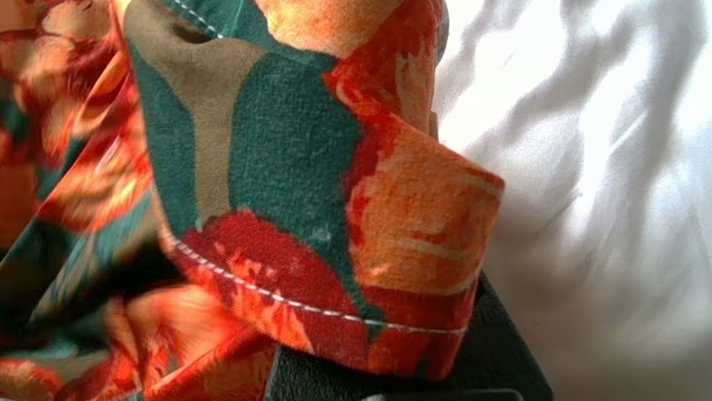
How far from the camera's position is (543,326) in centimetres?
18.3

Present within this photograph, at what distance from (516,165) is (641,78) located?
0.057 meters

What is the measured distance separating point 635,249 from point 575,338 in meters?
0.039

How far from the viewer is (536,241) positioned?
19.0 centimetres

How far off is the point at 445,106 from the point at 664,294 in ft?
0.356

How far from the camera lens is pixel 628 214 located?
18.2 centimetres

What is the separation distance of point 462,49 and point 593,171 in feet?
0.254

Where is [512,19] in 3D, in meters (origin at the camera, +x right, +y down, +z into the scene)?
(0.069, -0.080, 0.213)

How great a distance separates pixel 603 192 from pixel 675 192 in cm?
2.3

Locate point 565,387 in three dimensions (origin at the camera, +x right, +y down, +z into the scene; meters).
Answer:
(0.073, 0.065, 0.176)

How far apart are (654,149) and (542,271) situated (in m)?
0.062

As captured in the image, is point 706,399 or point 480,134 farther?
point 480,134

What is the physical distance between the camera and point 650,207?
0.180 metres

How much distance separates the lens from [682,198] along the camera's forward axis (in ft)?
0.582

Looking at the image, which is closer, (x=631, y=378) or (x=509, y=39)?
(x=631, y=378)

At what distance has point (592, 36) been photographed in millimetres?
199

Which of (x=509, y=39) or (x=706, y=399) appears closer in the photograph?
(x=706, y=399)

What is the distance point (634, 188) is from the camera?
18.3 cm

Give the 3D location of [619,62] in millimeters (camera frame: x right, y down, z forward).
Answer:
(105, -55, 194)

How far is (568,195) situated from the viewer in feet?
0.623

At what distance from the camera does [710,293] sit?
169 mm
